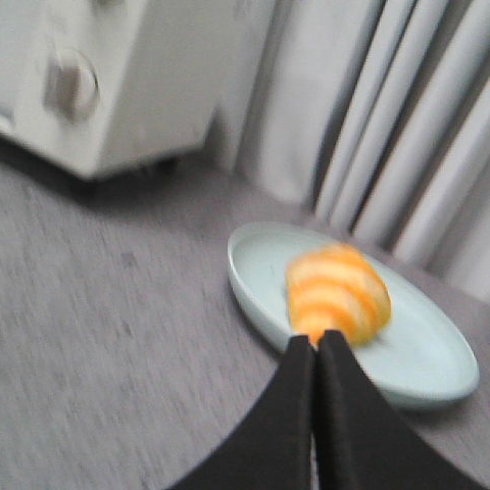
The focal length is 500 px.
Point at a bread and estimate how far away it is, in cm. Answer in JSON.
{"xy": [335, 290], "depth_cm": 34.5}
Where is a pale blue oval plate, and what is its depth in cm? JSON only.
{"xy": [420, 361], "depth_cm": 38.8}
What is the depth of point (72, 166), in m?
0.349
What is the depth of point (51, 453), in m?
0.190
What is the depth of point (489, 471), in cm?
31.2
